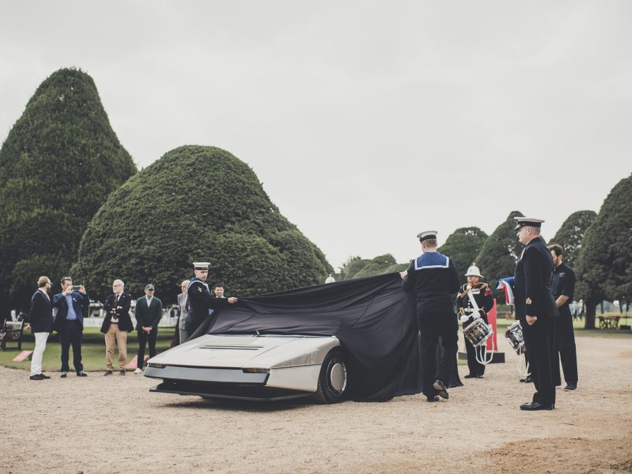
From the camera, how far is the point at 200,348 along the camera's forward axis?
8.15 meters

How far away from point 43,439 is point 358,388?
13.6 ft

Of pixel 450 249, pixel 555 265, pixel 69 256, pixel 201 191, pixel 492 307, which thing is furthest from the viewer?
pixel 450 249

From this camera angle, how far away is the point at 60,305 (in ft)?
40.6

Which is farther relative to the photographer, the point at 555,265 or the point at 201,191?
the point at 201,191

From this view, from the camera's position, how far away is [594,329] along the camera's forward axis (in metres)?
35.1

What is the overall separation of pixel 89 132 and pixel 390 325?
2420 centimetres

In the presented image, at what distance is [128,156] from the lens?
30.1 meters

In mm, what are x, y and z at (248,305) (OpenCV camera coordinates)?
(-1100, 1099, 9562)

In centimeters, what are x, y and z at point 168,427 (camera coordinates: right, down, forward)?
(-160, 206, 641)

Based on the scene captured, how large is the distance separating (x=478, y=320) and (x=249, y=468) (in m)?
7.05

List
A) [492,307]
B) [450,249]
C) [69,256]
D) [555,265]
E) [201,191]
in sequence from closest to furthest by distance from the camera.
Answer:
[555,265] → [492,307] → [201,191] → [69,256] → [450,249]

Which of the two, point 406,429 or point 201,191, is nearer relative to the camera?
point 406,429

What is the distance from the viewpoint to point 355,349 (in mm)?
8278

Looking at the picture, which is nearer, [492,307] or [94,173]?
[492,307]

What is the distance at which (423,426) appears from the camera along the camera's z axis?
637 cm

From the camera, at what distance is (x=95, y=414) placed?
736 centimetres

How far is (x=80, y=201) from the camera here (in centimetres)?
2751

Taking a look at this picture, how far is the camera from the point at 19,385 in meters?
10.7

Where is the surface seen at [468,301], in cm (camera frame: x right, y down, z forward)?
(298, 126, 1159)

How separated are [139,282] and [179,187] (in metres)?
3.59

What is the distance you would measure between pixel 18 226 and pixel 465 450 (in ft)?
86.6

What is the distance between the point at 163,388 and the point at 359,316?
2.96 m
